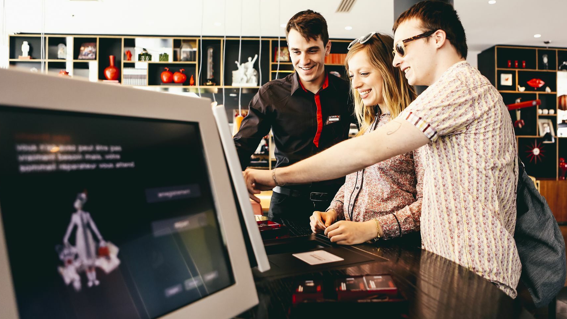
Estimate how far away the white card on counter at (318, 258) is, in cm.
99.7
